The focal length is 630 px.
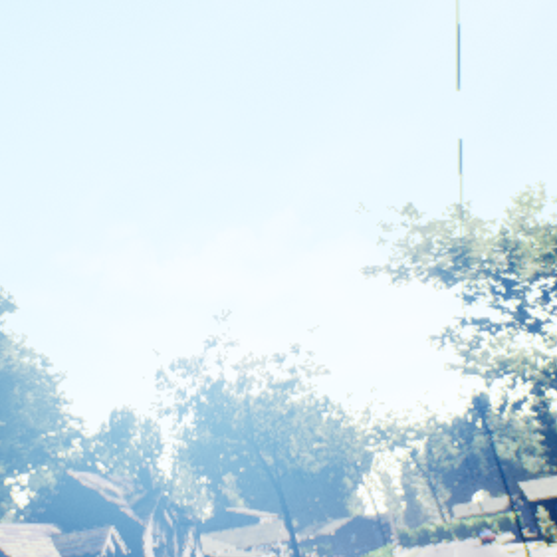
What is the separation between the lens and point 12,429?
72231 millimetres

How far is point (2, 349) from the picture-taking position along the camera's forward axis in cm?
7391

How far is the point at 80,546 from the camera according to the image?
3550 centimetres

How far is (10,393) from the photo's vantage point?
69.1m

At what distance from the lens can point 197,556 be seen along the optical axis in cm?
4849

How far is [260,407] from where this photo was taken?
56.7 m

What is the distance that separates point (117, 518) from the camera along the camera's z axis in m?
41.6
